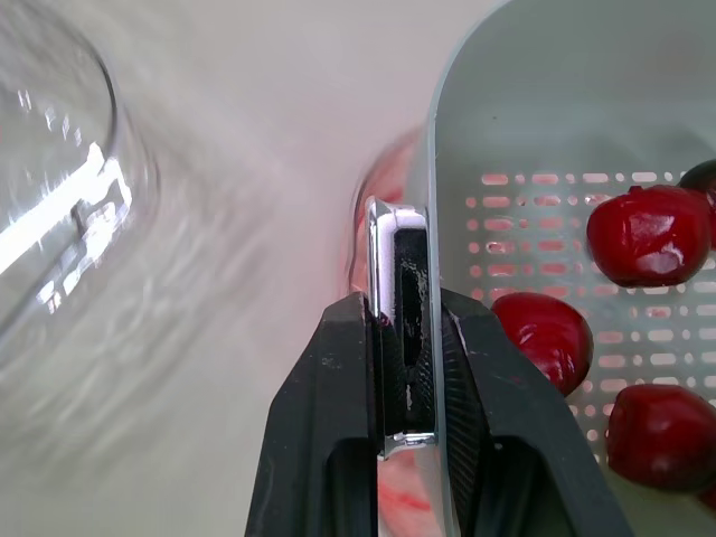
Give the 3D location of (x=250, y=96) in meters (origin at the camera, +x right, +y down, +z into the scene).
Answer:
(-0.057, -0.090, 0.229)

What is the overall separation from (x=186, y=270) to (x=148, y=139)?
0.221ft

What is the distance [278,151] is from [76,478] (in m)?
0.17

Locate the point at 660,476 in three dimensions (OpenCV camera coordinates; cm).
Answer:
(8.0, 5.4, 11.5)

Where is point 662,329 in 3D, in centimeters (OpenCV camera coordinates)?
(9.8, 1.9, 14.1)

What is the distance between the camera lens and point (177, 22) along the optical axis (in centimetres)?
22.8

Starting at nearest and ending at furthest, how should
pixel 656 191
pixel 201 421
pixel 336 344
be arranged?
pixel 336 344 < pixel 656 191 < pixel 201 421

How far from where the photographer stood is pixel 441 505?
0.07 m

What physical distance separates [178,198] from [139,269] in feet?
0.12

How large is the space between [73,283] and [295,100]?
14.1cm

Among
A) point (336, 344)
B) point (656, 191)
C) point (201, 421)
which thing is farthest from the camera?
point (201, 421)

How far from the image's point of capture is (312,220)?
0.735 ft

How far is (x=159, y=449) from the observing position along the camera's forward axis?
0.19m

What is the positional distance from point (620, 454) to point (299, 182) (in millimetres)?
176

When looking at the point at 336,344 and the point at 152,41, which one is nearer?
the point at 336,344

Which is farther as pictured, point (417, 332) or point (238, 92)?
point (238, 92)

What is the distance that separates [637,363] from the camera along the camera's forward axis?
13.7 centimetres

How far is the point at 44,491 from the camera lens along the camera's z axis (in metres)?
0.18

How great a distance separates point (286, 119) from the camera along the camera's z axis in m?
0.23

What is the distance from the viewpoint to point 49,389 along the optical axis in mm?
188

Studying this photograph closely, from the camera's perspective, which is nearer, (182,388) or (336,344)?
(336,344)

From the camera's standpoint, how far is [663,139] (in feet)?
0.47

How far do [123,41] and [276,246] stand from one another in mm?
129
